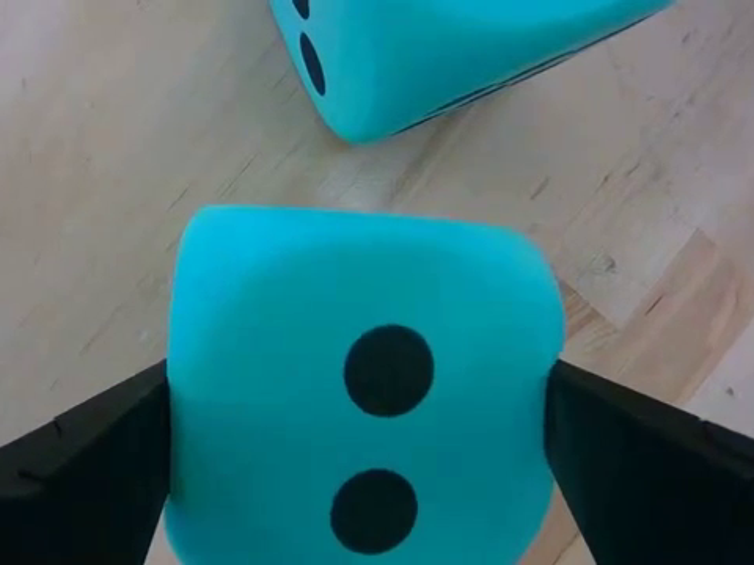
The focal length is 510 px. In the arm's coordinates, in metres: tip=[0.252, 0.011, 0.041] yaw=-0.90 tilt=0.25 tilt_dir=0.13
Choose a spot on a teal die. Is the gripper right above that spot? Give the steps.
Teal die: at (365, 344)
Spot straight below the gripper: (362, 375)
Gap right in the picture ≈ -0.003 m
Gap up in the picture ≈ 0.012 m
Picture right, in the arm's axes = (cos(yaw), sin(yaw)) = (cos(-0.90), sin(-0.90)) = (0.622, -0.783)
Picture up, in the arm's axes = (-sin(yaw), cos(yaw)) = (0.783, 0.622)
Move = gap right * picture right + gap up * picture up = -0.003 * (0.622, -0.783) + 0.012 * (0.783, 0.622) = (0.008, 0.010) m
New position = tip + move = (0.252, 0.011) + (0.008, 0.010) = (0.260, 0.021) m
Length of the move = sqrt(0.008^2 + 0.010^2) = 0.013 m
Lined up (within 0.02 m)? 0.013 < 0.02, so yes
